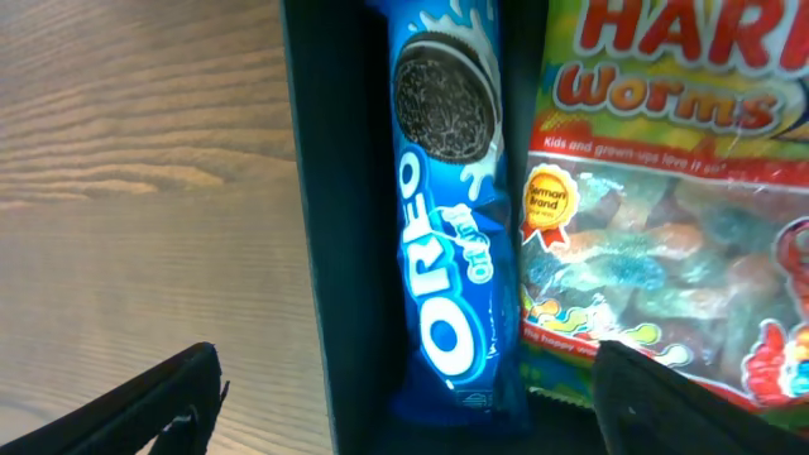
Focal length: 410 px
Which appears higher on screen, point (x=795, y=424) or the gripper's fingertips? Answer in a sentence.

In the 2D image, the gripper's fingertips appear higher than point (x=795, y=424).

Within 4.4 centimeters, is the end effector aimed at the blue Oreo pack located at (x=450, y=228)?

yes

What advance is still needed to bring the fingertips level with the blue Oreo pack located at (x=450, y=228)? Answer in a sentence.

The remaining forward travel before the fingers are even with the blue Oreo pack located at (x=450, y=228) is 6.4 centimeters.

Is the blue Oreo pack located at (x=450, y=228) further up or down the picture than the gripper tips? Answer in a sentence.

The blue Oreo pack located at (x=450, y=228) is further up in the picture.

